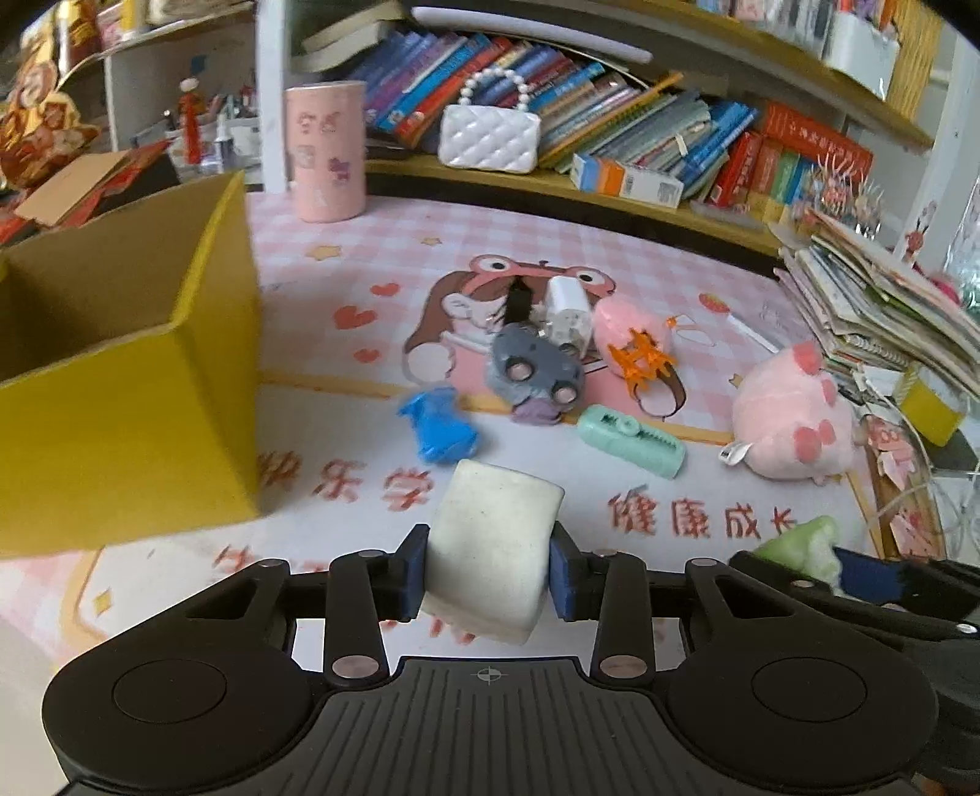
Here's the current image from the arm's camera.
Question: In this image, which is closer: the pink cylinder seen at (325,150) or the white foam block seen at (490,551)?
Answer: The white foam block is closer to the camera.

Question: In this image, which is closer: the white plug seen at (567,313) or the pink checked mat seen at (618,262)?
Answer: The white plug is closer to the camera.

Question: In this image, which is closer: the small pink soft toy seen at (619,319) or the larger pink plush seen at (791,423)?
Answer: The larger pink plush is closer to the camera.

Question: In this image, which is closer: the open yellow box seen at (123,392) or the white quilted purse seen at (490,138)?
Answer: The open yellow box is closer to the camera.

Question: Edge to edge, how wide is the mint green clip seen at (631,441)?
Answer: About 2.5 centimeters across.

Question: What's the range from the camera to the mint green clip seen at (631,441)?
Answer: Depth: 27.0 centimeters.

